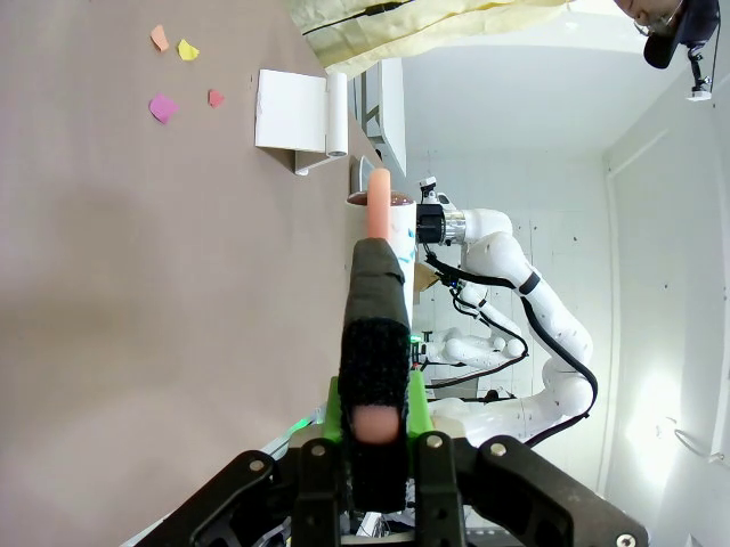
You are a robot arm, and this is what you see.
> From the camera, how far is point [543, 304]?
about 29.7 inches
> Could you estimate how far point [245, 32] is from the camera?
about 15.5 inches
> Which of point [695, 137] and point [345, 164] is at the front, depth-wise?
point [345, 164]
> the depth at point [617, 49]?
about 84.6 inches
> Depth reading at point [674, 236]?
about 99.1 inches
> What's the range from the camera to point [333, 98]?
about 18.2 inches
> Could you work out the distance between point [245, 32] and point [695, 137]?
about 119.5 inches
